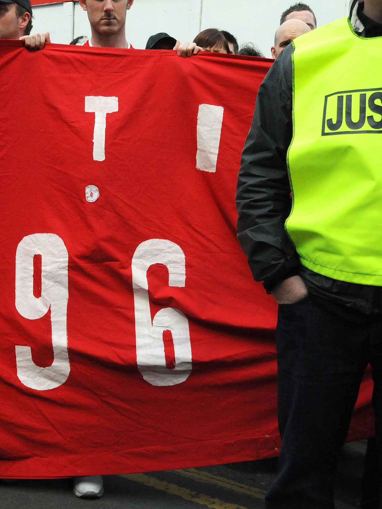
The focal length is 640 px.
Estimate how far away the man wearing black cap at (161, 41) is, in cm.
335.2
